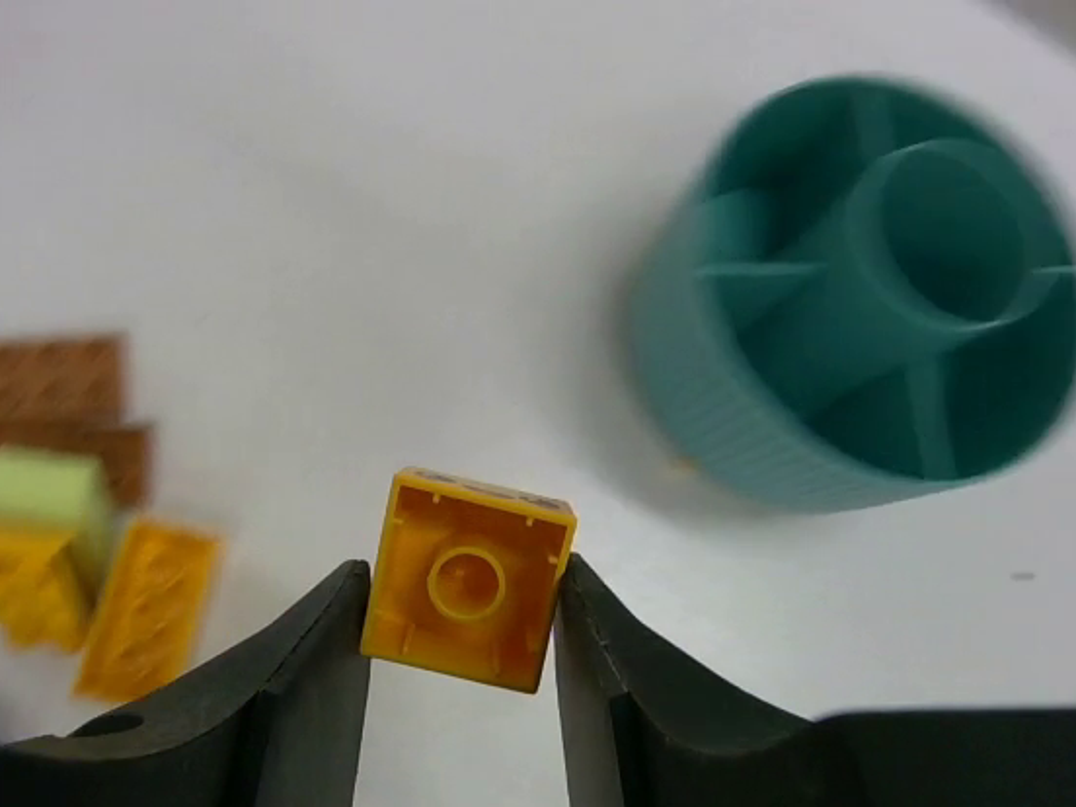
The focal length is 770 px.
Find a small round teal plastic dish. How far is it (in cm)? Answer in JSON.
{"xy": [858, 320], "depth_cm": 24.4}
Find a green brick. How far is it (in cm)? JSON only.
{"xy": [43, 488], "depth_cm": 24.9}
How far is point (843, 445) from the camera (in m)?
0.288
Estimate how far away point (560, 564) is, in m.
0.133
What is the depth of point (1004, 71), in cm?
40.6
